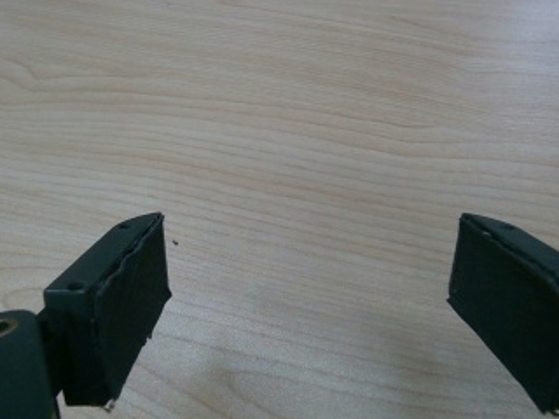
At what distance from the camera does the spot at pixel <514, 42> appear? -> approximately 21.0 cm
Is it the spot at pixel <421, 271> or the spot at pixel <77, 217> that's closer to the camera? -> the spot at pixel <421, 271>
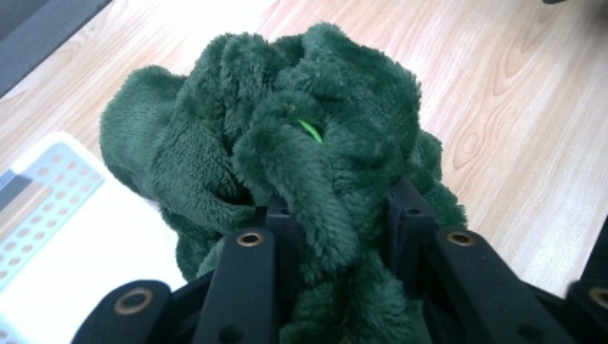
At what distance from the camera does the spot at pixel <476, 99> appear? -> approximately 32.5 cm
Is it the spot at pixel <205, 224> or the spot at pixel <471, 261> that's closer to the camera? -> the spot at pixel <471, 261>
